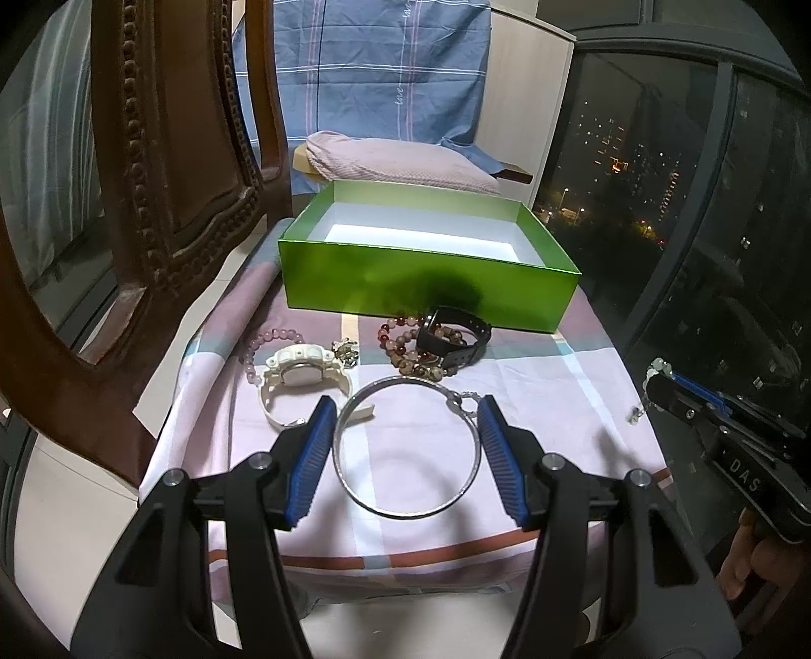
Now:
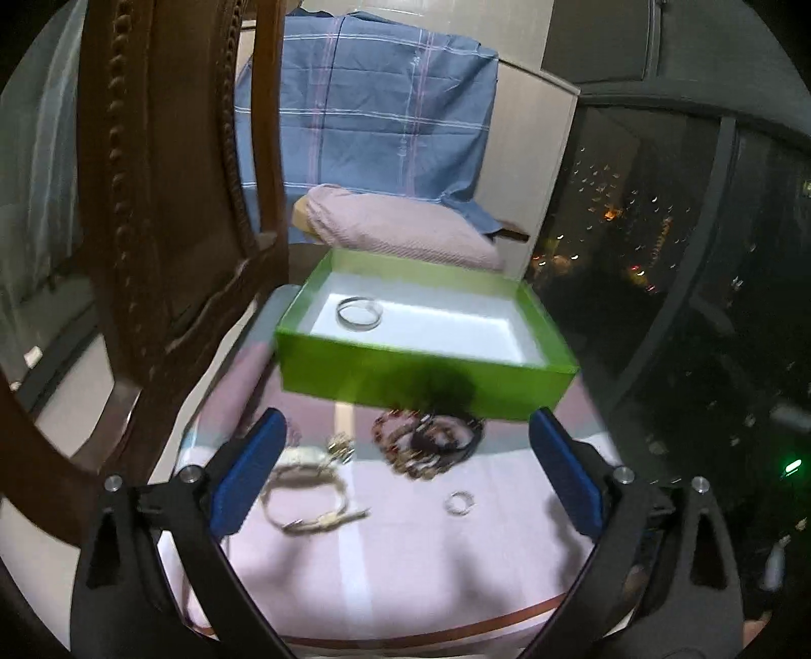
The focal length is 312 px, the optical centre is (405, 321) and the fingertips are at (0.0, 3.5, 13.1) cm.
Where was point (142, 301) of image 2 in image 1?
[149, 208]
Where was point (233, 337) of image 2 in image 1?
[238, 262]
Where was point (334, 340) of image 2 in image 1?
[339, 244]
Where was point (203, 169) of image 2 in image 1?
[205, 102]
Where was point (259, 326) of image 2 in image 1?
[263, 251]
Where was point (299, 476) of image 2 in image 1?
[303, 380]
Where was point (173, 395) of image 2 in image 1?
[177, 299]
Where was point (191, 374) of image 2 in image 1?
[196, 282]
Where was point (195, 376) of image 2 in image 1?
[200, 284]
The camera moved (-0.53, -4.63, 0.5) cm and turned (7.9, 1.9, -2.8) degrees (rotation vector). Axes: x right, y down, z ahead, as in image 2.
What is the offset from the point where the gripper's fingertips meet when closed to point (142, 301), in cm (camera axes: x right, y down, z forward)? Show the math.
Same point in image 1: (149, 208)
Lens distortion: too large to triangulate
Depth ≈ 12.9 cm
Right of the camera ≈ -14.9 cm
Down from the camera ≈ -1.1 cm
Offset = (right, down, depth) - fingertips = (-14.9, -1.1, 12.9) - (0.0, 3.5, 13.1) = (-14.9, -4.6, -0.2) cm
Is that point where the fingertips would close? no
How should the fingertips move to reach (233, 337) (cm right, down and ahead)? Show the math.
Same point in image 1: (238, 262)
Lens distortion: too large to triangulate
Depth ≈ 26.6 cm
Right of the camera ≈ -16.5 cm
Down from the camera ≈ 1.5 cm
Offset = (right, down, depth) - fingertips = (-16.5, 1.5, 26.6) - (0.0, 3.5, 13.1) = (-16.5, -2.0, 13.5) cm
Is that point where the fingertips would close? no
